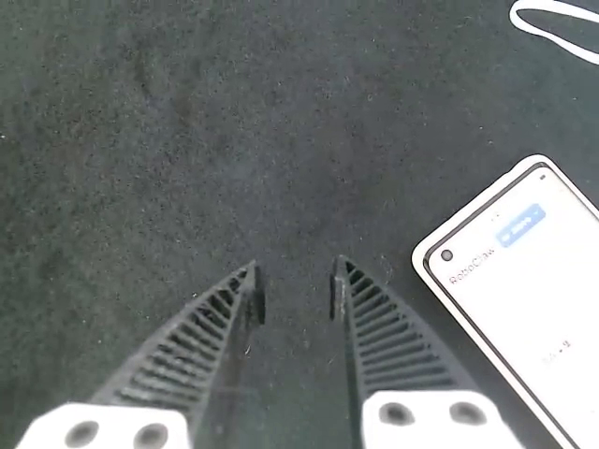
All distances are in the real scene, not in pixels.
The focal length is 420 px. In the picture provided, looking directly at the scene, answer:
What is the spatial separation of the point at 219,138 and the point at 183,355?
122 millimetres

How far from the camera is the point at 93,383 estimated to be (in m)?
0.18

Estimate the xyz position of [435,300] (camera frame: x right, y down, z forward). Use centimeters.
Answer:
(6.0, 3.4, 17.9)

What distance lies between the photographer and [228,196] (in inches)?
7.51

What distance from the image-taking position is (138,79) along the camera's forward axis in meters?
0.20

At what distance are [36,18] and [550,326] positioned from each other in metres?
0.27

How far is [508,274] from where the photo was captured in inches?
6.90

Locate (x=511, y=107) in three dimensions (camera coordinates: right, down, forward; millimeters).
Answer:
(97, -50, 190)

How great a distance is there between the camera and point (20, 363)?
0.18m

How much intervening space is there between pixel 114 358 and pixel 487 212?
0.557 ft

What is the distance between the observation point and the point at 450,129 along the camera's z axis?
19.0cm

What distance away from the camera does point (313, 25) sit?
0.658 ft

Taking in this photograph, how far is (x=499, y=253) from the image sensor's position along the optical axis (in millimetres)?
177

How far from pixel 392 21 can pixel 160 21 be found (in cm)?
11.0

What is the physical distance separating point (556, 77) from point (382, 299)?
150mm

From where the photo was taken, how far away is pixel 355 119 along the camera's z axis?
19.3cm

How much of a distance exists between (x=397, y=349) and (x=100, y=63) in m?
0.19

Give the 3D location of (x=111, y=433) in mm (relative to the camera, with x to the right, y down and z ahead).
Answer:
(-31, 37, 73)
